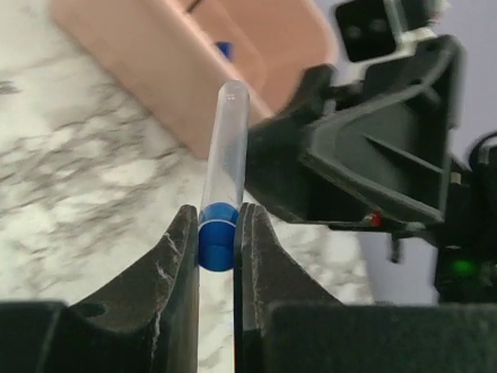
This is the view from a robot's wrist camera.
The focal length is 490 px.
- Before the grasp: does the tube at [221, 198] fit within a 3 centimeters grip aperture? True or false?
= True.
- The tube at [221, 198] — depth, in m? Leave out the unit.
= 0.143
